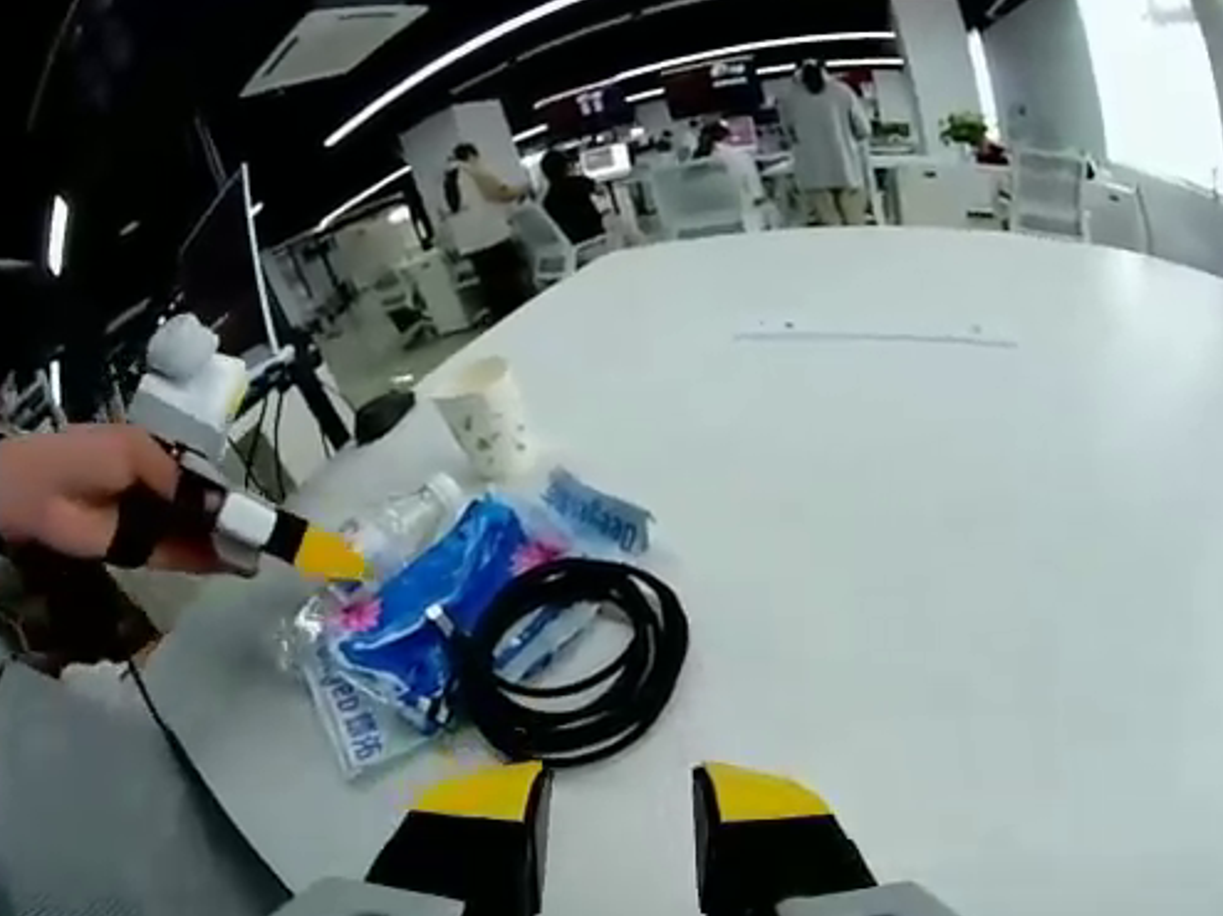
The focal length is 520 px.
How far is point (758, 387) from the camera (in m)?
0.412
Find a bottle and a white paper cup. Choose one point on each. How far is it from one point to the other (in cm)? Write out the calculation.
Bottle: pixel (392, 531), depth ≈ 31.4 cm
White paper cup: pixel (479, 399), depth ≈ 35.8 cm
Offset across the image ≈ 10.3 cm
Depth offset = 35.8 - 31.4 = 4.4 cm
Total distance = sqrt(offset across the image^2 + depth offset^2) = sqrt(10.3^2 + 4.4^2) = 11.2 cm
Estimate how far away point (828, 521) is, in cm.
27.2
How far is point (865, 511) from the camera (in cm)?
26.9
